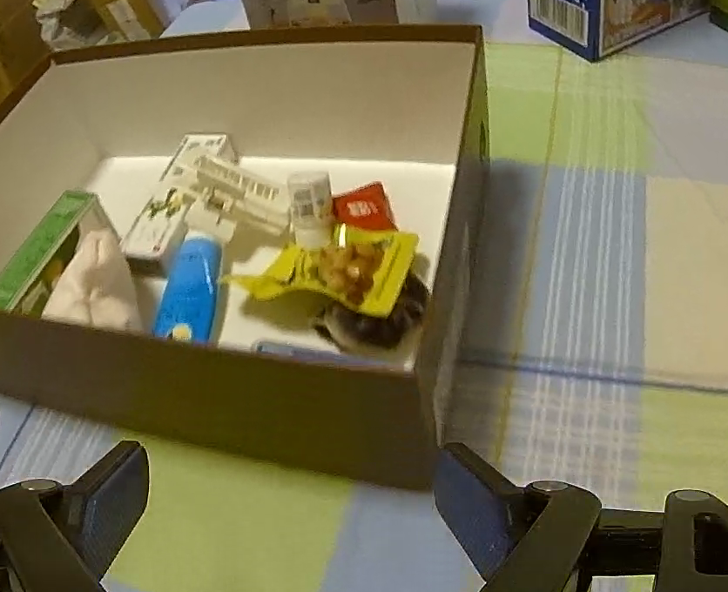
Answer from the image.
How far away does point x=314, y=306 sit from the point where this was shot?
Its depth is about 15.9 inches.
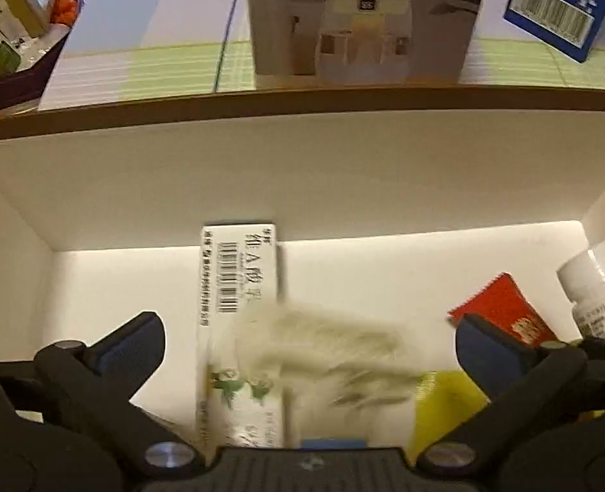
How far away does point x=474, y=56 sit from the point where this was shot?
Its depth is about 14.1 inches.
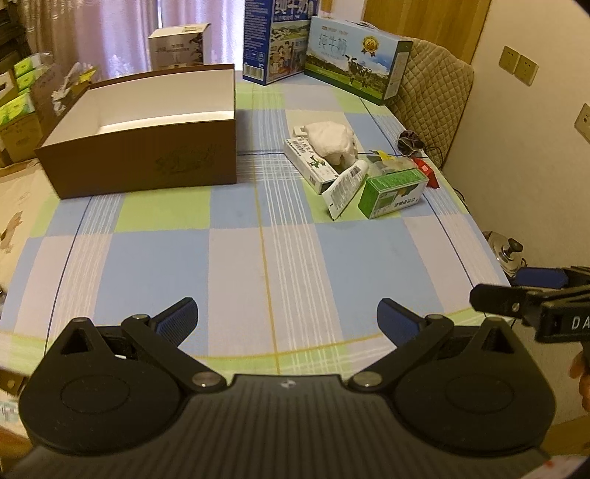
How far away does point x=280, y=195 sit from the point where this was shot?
Its depth is about 16.7 inches.
